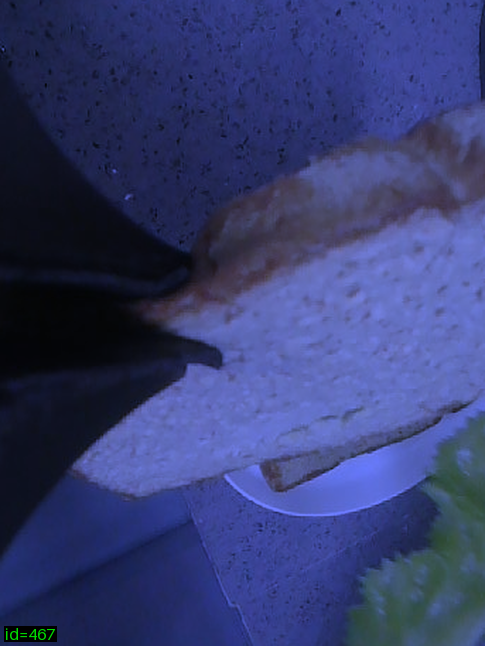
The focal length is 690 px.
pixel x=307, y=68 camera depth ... 291 millimeters
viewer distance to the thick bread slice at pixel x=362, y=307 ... 127 millimeters
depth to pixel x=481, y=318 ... 141 millimeters
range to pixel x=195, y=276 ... 115 millimeters
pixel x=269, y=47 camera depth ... 281 millimeters
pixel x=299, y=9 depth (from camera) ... 279 millimeters
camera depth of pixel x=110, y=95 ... 269 millimeters
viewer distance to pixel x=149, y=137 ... 280 millimeters
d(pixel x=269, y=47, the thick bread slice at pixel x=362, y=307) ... 189 millimeters
